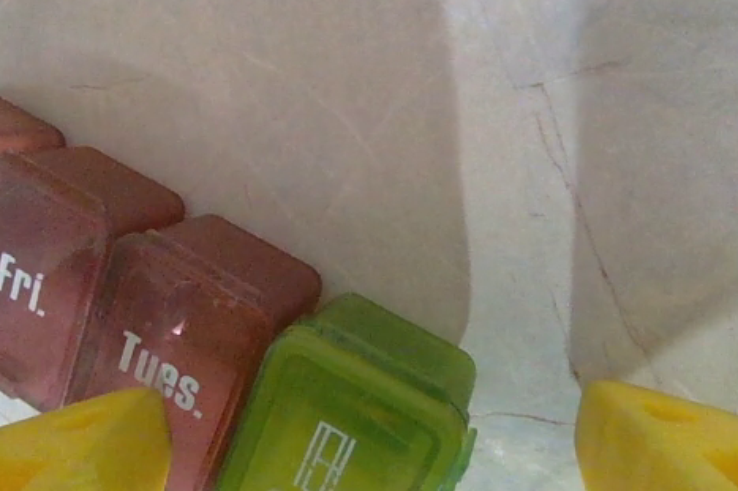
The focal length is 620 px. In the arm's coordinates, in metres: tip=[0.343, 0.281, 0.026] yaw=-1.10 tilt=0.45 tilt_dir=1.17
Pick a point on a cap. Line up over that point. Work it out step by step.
Cap: at (354, 438)
Spot straight below the gripper: (369, 417)
Gap right in the picture ≈ 0.002 m
Gap up in the picture ≈ 0.004 m
Picture right, in the arm's axes = (cos(yaw), sin(yaw)) = (cos(-1.10), sin(-1.10)) = (0.454, -0.891)
Picture up, in the arm's axes = (-sin(yaw), cos(yaw)) = (0.891, 0.454)
Move = gap right × picture right + gap up × picture up = 0.002 × (0.454, -0.891) + 0.004 × (0.891, 0.454) = (0.004, 0.000) m
Goal = tip + move = (0.343, 0.281) + (0.004, 0.000) = (0.347, 0.281) m
Distance to move = √(0.004² + 0.000²) = 0.004 m
Lined up before moving (within 0.02 m)? 0.004 < 0.02, so yes
